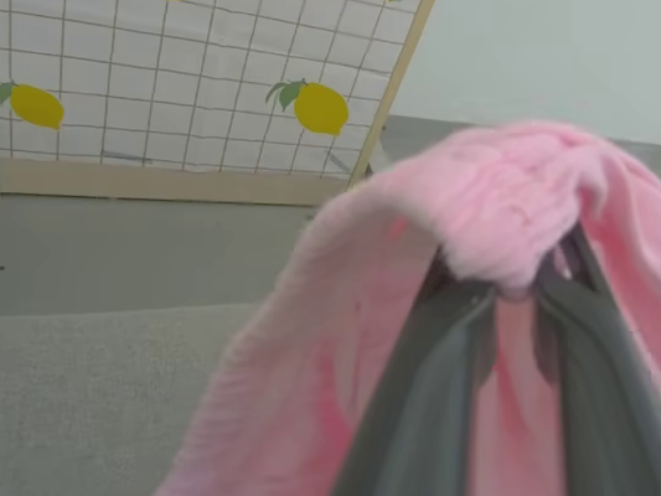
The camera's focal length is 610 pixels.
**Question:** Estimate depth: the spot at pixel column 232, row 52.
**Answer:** About 30.7 in

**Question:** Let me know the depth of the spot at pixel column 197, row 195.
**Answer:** About 37.9 in

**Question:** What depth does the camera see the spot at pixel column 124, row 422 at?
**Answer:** About 14.8 in

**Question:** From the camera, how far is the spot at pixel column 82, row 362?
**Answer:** About 15.7 in

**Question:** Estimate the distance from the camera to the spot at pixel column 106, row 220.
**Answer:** About 37.1 in

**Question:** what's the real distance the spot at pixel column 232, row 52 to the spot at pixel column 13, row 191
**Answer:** About 13.8 in

